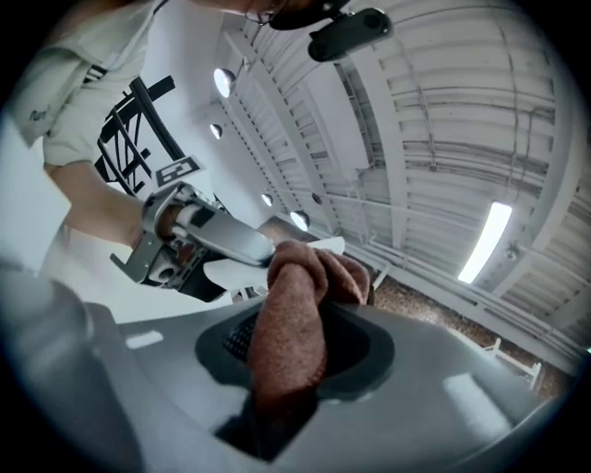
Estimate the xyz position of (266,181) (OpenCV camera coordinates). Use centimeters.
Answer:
(-140.6, -224.3, 610.8)

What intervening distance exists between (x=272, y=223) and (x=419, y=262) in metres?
5.756

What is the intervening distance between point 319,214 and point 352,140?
3064mm

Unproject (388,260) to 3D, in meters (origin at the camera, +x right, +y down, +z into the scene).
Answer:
(1.896, 0.636, 2.565)

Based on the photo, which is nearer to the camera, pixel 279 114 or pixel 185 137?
pixel 279 114

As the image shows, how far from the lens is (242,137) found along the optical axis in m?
4.632

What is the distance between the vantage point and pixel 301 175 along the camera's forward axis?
12.592 feet

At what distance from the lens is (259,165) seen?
5.565 meters

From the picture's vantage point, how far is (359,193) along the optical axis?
223.0 centimetres

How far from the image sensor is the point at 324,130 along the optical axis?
190.4cm

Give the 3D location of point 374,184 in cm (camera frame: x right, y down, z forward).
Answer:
(130.9, -78.2, 212.3)

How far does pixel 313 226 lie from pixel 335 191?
6.233ft

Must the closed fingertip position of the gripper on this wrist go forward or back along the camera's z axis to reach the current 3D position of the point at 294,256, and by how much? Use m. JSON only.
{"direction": "back", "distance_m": 0.021}

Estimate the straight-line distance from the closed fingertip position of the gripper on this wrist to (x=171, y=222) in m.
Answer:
0.135

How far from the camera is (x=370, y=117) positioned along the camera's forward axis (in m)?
1.400

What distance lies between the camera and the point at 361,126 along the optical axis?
143.9 centimetres

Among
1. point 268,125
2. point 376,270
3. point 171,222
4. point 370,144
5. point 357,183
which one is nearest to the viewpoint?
point 171,222

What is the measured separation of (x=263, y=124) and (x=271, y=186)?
3.098 metres

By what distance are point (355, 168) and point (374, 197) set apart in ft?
2.491

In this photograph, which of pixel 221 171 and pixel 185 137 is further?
pixel 221 171

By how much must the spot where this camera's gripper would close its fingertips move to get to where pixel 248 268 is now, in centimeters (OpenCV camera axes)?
(-3.4, -2.1, 0.5)

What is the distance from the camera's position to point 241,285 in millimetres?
123

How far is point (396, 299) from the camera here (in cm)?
204.0

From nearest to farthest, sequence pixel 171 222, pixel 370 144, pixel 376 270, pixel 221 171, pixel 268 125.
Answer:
pixel 171 222 → pixel 370 144 → pixel 376 270 → pixel 268 125 → pixel 221 171

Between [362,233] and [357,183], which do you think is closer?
[357,183]

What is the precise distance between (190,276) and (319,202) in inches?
116.58

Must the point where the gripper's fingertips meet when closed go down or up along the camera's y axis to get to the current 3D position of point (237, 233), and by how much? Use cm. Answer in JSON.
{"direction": "up", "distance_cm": 5.1}
